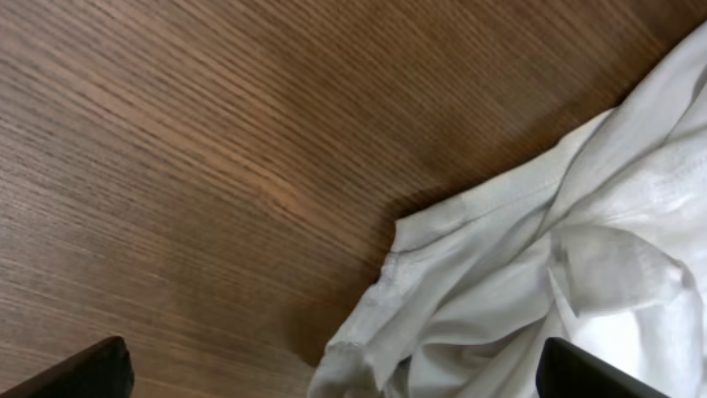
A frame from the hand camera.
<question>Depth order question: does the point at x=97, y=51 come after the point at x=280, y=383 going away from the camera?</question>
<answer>No.</answer>
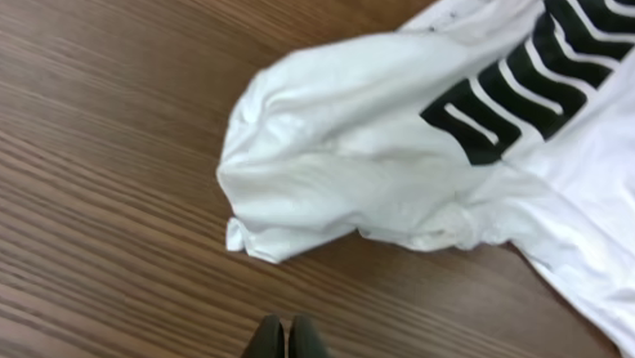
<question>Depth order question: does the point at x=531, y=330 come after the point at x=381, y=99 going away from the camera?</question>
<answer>Yes.</answer>
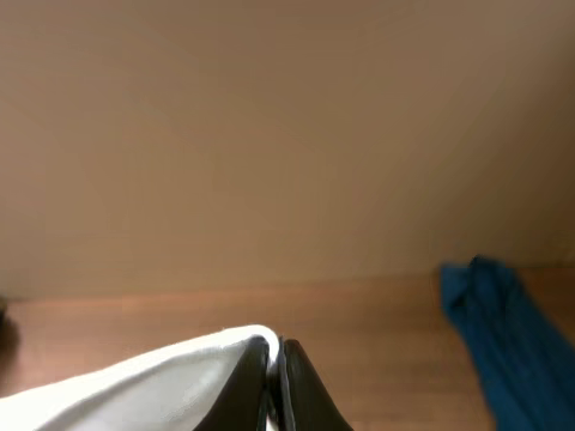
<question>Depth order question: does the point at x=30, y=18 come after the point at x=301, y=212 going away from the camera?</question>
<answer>No.</answer>
